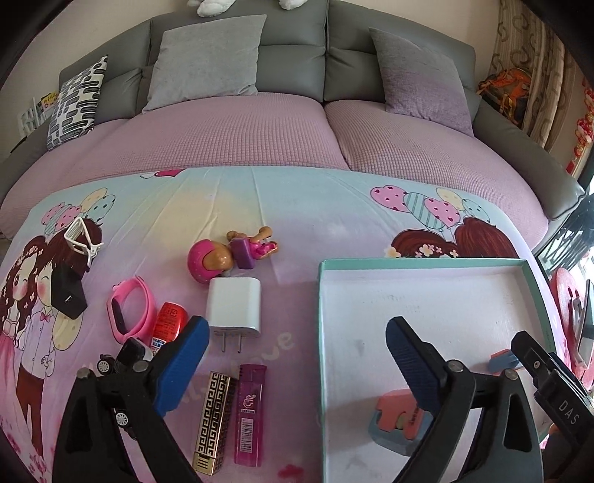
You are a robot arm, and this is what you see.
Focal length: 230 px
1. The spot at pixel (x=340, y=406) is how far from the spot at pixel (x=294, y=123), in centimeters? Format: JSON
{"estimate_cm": 50.9}
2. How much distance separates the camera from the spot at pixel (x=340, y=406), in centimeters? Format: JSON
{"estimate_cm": 13.8}
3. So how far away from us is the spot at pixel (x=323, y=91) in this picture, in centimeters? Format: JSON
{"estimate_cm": 70.1}
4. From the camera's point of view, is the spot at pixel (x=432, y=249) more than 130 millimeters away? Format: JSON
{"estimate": true}
